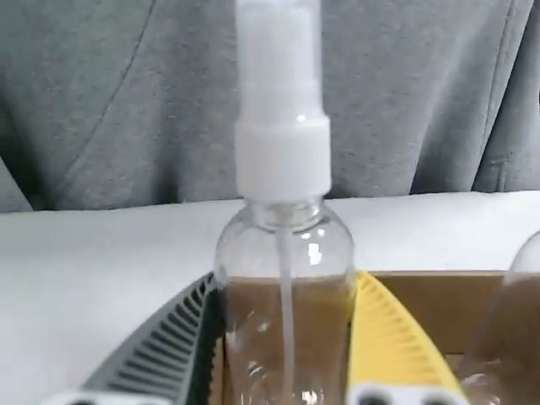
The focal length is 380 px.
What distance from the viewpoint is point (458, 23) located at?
0.908ft

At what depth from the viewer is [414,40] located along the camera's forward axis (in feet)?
0.911

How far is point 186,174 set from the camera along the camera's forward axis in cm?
32.9

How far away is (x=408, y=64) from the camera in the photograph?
287 millimetres

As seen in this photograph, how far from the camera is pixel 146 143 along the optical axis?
0.301 m

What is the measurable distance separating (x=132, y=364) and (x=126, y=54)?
233 mm

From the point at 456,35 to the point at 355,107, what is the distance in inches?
3.38

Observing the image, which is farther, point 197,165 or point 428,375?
point 197,165

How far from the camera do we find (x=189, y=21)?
0.844 ft

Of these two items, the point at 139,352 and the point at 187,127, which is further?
the point at 187,127

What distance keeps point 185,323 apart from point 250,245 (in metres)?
0.024

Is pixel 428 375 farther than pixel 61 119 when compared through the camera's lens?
No

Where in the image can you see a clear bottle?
[285,253]

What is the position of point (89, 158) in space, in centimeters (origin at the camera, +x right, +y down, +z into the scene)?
(-13.5, -3.2, 30.1)

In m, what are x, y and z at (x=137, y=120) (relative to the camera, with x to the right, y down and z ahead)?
(-0.093, -0.059, 0.287)

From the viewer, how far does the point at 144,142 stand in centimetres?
30.0

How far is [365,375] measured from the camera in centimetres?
7.7

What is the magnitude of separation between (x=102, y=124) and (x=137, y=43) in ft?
0.215
